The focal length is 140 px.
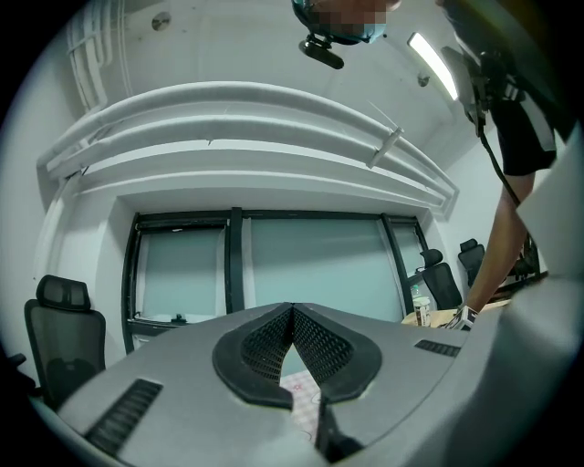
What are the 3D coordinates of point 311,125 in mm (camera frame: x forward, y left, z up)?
(755, -124, 707)

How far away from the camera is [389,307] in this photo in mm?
1213

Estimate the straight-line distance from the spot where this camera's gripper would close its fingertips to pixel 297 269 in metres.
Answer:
1.03

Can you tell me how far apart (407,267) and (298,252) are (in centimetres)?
155.1

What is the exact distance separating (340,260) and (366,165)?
0.90 m

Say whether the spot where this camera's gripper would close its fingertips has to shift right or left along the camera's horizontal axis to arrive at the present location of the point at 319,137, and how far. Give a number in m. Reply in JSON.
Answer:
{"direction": "right", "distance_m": 0.172}

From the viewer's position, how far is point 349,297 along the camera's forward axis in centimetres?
114.2

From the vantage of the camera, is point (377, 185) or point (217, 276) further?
point (377, 185)

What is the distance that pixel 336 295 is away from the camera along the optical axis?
44.04 inches

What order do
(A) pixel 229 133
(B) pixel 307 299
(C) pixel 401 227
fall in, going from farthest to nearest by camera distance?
1. (C) pixel 401 227
2. (B) pixel 307 299
3. (A) pixel 229 133

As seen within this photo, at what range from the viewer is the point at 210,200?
917 mm

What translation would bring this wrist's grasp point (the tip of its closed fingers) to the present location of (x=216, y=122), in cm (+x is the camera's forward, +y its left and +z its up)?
(48.1, 43.5, 68.0)

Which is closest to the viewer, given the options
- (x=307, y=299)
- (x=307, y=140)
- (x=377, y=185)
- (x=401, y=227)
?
(x=307, y=140)

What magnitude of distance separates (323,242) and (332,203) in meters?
0.37

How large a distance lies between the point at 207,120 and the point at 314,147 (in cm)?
68.8

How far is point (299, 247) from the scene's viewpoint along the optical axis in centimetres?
118.8

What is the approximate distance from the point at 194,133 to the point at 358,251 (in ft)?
5.43

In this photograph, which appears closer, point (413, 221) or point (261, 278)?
point (261, 278)

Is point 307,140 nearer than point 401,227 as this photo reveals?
Yes

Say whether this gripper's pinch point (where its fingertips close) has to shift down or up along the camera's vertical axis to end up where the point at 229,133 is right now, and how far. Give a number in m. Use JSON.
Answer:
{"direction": "up", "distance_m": 0.645}

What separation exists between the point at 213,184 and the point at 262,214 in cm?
46.6

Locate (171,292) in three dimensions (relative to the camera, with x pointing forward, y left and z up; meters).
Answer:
(0.781, 0.905, -0.438)

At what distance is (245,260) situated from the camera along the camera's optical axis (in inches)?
40.50

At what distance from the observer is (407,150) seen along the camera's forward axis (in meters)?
0.89

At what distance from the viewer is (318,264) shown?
3.866 ft

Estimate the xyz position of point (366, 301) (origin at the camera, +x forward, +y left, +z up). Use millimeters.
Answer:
(1170, -720, -664)

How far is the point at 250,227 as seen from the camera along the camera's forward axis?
112.8 centimetres
